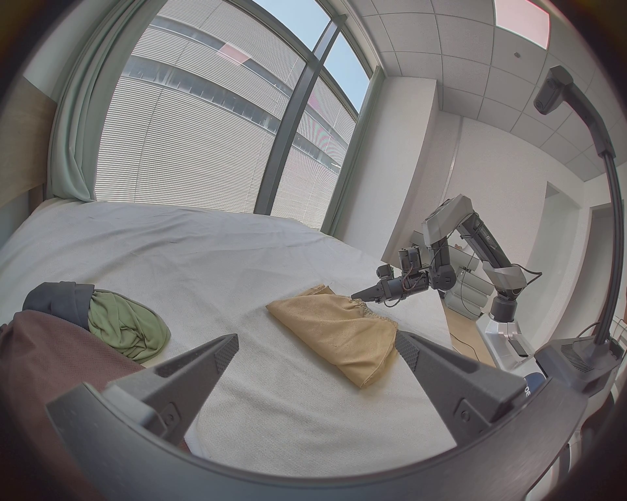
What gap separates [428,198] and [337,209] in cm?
149.1

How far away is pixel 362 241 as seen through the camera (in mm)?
2178

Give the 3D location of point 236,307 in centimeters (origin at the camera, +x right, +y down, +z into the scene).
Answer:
(-15.6, 11.5, 31.5)

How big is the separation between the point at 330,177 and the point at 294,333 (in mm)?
2154

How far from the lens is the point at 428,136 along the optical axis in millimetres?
1763

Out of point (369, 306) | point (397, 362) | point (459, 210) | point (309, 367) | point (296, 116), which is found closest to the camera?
point (309, 367)

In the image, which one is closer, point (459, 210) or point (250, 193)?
point (459, 210)

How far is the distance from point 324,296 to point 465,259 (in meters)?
2.666

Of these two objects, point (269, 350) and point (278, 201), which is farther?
point (278, 201)

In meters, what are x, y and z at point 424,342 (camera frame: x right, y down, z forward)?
(0.057, 0.047, 0.070)

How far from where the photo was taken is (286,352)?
0.260 m

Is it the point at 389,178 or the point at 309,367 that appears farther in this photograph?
the point at 389,178

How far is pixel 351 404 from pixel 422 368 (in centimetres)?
21.8

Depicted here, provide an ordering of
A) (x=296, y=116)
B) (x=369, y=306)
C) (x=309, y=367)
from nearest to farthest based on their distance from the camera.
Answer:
1. (x=309, y=367)
2. (x=369, y=306)
3. (x=296, y=116)

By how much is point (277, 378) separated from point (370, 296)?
296mm

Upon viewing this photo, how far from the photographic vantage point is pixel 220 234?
26.03 inches

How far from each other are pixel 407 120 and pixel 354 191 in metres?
1.222

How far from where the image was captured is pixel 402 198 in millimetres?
1874

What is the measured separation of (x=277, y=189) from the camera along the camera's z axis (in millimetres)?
1479

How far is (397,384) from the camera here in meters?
0.244

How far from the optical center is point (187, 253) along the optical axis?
1.384 feet

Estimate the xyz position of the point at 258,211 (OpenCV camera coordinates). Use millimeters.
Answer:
(-515, -370, 1532)

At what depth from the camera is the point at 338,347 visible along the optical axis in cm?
25.8
